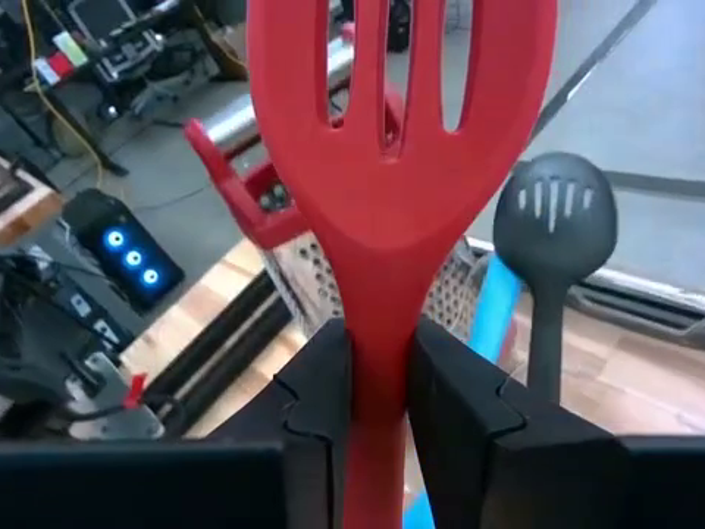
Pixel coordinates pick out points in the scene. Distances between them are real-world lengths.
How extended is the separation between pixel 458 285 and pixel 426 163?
0.773ft

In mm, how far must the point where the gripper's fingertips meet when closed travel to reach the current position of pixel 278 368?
371

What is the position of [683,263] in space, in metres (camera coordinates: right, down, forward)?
(0.875, -0.002, 1.279)

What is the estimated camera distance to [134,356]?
0.563 meters

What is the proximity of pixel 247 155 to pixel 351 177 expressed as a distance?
195 millimetres

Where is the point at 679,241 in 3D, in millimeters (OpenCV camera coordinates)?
(898, -63, 1331)

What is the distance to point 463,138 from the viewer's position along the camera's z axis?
0.087 metres

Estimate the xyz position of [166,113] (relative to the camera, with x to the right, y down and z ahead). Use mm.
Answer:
(-1447, -1172, 3685)

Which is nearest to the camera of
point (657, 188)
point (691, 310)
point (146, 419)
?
point (691, 310)

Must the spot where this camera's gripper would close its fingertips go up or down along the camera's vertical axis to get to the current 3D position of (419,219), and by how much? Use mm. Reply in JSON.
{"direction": "up", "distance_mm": 27}

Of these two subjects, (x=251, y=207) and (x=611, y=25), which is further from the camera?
(x=611, y=25)

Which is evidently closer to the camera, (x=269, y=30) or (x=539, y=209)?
(x=269, y=30)

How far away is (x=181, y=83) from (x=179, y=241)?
2211mm

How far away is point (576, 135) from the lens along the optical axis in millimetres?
1803

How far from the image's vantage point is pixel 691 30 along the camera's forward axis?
198.8 centimetres

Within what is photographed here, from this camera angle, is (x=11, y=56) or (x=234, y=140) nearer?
(x=234, y=140)

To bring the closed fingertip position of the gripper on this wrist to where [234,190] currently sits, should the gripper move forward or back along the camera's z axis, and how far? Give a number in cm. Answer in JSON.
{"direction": "forward", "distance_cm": 14.6}

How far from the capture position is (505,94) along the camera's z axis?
8.5 centimetres

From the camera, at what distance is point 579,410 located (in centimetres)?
32.8

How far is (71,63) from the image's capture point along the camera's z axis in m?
3.042

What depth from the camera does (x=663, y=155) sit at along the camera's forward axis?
1.567 meters

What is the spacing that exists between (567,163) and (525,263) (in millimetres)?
69

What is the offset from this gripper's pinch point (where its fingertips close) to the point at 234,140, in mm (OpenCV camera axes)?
(-71, -85, 147)

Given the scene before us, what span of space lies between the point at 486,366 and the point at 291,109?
0.057 m

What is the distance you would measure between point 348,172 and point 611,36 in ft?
8.682

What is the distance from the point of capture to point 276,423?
0.062m

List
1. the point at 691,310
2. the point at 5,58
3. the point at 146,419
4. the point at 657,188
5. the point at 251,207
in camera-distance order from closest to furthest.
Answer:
the point at 251,207, the point at 691,310, the point at 146,419, the point at 657,188, the point at 5,58
